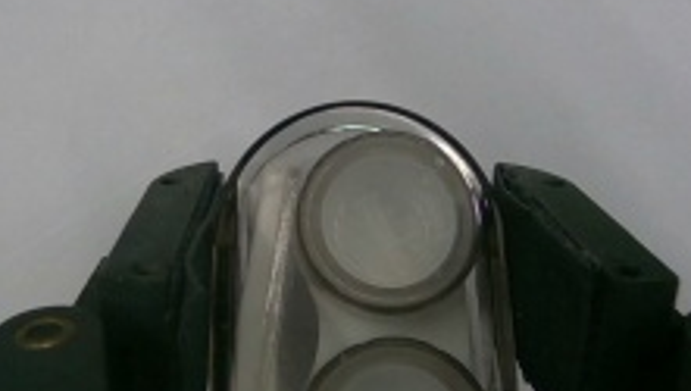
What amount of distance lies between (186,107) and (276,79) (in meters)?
0.019

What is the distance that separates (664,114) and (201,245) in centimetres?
9.9

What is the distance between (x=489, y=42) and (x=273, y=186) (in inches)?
2.74

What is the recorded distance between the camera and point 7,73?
5.21 inches

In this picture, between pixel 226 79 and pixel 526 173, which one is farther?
pixel 226 79

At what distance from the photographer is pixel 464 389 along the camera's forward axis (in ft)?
0.258

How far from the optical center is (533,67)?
0.137 m

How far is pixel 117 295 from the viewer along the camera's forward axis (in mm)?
65

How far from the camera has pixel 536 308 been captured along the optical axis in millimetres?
80

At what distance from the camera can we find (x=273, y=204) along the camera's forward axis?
0.087 metres

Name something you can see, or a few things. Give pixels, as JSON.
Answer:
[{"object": "small clear oval case", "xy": [358, 323]}]

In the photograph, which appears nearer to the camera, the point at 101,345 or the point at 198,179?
the point at 101,345

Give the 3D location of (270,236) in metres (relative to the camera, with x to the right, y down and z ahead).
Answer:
(-0.010, 0.005, 0.085)

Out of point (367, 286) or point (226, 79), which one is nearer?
point (367, 286)

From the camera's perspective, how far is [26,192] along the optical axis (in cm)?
12.6

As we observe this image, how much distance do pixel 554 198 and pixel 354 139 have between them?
2.6 cm

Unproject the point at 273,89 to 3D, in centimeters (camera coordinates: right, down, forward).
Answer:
(-1.4, -2.1, 13.3)

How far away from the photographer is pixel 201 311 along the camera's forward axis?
0.253 feet
